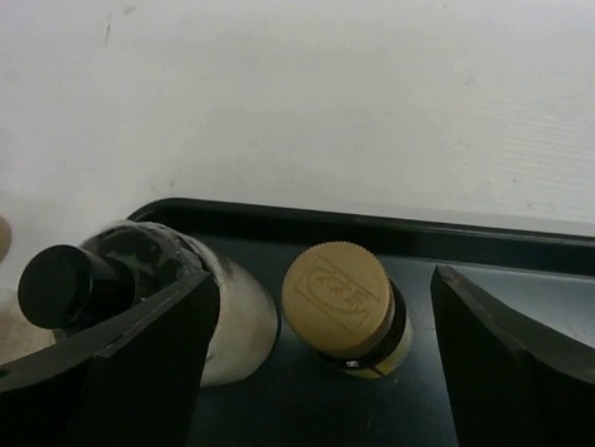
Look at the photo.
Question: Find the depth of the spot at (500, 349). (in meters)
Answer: 0.085 m

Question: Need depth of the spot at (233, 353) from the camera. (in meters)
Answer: 0.220 m

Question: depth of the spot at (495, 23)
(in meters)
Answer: 0.305 m

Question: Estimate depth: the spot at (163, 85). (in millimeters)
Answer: 339 mm

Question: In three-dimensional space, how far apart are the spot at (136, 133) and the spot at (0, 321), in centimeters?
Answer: 14.4 cm

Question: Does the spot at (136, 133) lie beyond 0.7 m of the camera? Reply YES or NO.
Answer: NO

